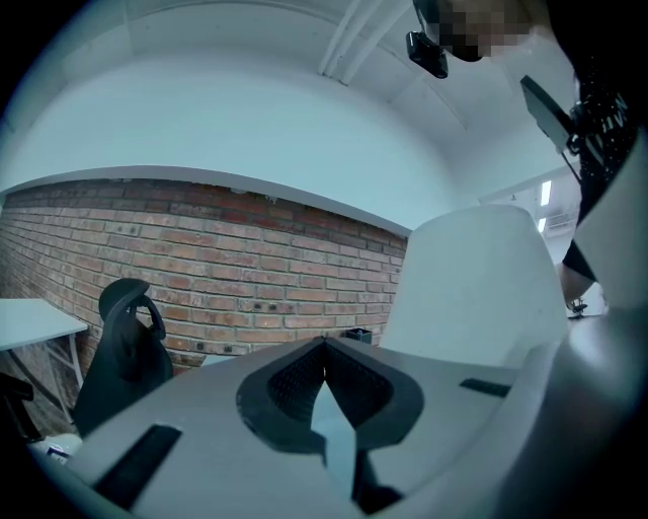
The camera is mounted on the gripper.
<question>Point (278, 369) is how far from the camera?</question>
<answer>Roughly 6.1 centimetres</answer>
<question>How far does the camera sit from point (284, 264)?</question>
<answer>Roughly 64.3 centimetres</answer>
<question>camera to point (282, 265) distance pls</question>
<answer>Roughly 64.2 centimetres</answer>
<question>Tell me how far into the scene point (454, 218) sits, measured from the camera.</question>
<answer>Roughly 9.9 centimetres</answer>
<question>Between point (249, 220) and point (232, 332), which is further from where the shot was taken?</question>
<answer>Point (249, 220)</answer>
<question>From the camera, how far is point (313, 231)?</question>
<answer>Roughly 72.4 centimetres</answer>
